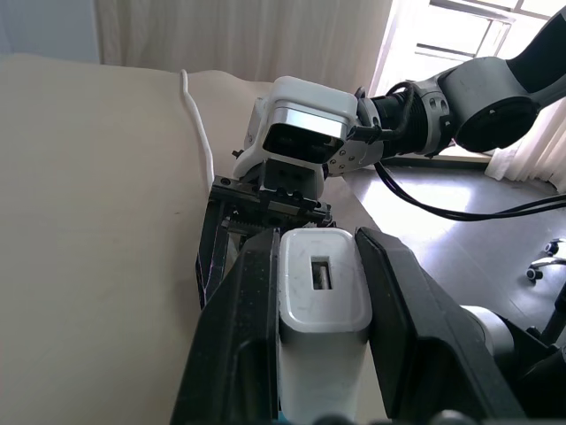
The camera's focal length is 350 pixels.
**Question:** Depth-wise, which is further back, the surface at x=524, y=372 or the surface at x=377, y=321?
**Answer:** surface at x=524, y=372

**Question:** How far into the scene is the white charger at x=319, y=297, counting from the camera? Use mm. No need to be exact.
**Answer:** 81

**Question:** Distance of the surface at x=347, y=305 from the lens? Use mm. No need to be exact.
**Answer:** 80

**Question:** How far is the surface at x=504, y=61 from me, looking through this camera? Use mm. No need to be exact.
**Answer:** 296

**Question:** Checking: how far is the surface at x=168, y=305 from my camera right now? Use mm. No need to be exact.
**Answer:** 208

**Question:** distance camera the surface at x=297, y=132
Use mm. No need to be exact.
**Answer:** 190

